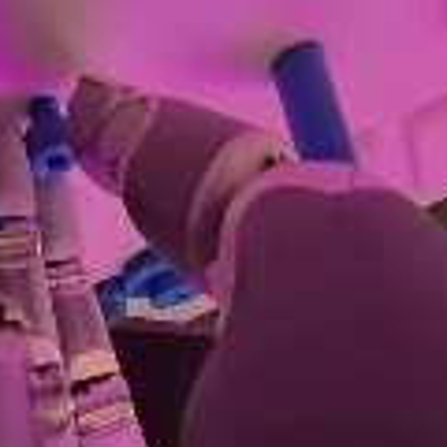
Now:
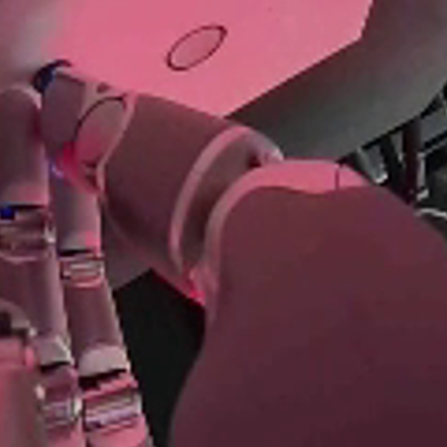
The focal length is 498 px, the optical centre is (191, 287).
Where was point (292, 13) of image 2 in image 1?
out of view
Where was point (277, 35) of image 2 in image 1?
out of view
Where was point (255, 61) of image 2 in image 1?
out of view
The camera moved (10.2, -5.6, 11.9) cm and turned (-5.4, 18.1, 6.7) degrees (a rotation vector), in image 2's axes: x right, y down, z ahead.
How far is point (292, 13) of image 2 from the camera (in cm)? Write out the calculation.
In image 1: out of view, so can't triangulate
Estimated depth ~ 17.8 cm
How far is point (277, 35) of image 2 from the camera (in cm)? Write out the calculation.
In image 1: out of view, so can't triangulate
Estimated depth ~ 19.1 cm
